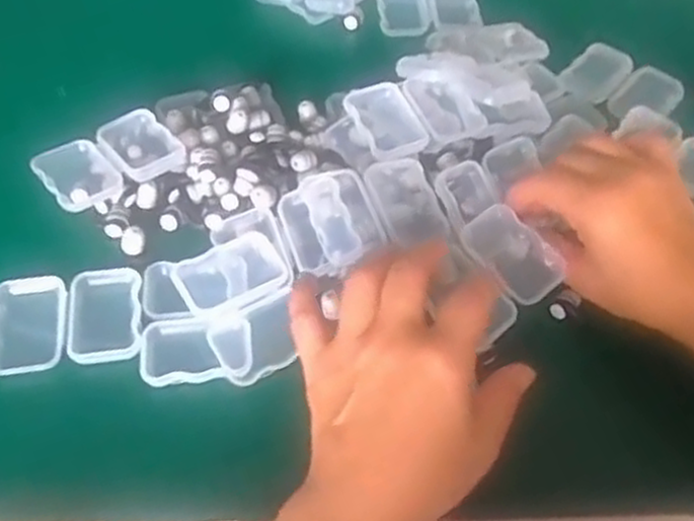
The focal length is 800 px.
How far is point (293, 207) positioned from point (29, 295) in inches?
5.87

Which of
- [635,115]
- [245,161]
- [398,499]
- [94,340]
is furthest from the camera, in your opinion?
[635,115]

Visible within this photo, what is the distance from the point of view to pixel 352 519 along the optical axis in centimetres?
31.4

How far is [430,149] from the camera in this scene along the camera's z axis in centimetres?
48.8

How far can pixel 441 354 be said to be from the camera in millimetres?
341

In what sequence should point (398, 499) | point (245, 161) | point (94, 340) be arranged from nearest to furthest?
point (398, 499)
point (94, 340)
point (245, 161)

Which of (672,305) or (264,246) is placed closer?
(672,305)

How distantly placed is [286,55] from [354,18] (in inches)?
2.37

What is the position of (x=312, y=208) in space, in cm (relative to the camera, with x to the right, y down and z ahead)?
(-1.9, -2.8, 43.6)

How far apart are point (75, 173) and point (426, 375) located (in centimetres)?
25.7

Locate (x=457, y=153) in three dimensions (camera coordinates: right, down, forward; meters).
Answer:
(0.069, -0.067, 0.497)

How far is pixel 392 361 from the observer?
0.34 m

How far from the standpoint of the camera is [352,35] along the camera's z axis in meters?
0.59

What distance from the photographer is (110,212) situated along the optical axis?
46.9 centimetres

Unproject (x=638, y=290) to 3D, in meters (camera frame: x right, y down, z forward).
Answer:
(0.144, 0.015, 0.389)

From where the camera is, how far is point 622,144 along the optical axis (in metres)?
0.43

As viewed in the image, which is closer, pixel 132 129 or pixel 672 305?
pixel 672 305

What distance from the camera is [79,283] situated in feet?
1.44

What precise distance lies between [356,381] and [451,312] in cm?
5.4

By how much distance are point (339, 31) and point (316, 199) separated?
0.689ft

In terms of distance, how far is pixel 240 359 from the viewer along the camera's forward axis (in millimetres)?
414

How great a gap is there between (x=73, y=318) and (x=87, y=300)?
1.2cm

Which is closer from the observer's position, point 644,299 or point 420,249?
point 644,299
